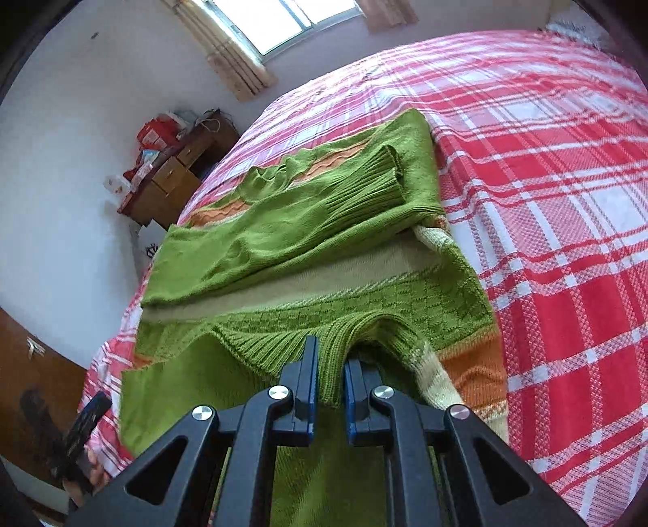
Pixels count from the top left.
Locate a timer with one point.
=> timer not visible
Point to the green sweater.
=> (283, 243)
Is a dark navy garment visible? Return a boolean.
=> false
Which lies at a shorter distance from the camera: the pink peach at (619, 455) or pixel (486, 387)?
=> no pink peach in view
